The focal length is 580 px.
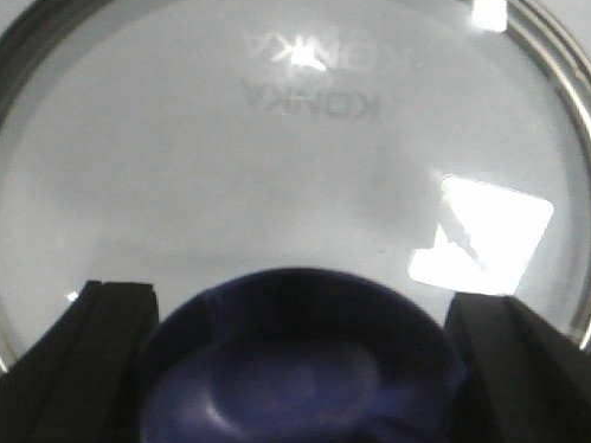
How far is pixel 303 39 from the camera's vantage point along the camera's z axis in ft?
0.45

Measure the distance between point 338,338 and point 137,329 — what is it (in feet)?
0.11

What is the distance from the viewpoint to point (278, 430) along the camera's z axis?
0.09 metres

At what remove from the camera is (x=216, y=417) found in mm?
95

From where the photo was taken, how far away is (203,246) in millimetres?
156

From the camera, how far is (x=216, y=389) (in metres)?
0.10

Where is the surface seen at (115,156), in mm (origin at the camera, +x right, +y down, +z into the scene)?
(-46, -16, 147)

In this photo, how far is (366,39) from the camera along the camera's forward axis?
136 mm

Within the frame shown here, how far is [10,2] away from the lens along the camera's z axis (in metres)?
0.13

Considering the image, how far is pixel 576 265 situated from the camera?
6.25 inches

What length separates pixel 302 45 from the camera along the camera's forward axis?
0.449 feet

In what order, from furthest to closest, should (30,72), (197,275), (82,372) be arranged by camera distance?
1. (197,275)
2. (30,72)
3. (82,372)

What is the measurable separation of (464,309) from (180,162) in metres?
0.08

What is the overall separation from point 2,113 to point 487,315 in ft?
0.39

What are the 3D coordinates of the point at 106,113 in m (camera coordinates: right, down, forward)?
(-0.047, -0.027, 0.143)

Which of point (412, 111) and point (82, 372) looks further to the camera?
point (412, 111)

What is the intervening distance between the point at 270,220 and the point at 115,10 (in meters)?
0.06

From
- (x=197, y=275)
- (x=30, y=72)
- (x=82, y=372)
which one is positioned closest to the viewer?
(x=82, y=372)

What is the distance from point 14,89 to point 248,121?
0.06 m

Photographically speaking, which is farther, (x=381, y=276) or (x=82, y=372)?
(x=381, y=276)

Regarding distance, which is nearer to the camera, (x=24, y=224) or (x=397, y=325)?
(x=397, y=325)

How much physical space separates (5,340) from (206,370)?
9.1 cm

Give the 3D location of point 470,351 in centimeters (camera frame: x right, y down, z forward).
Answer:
(2.9, 2.1, 9.6)
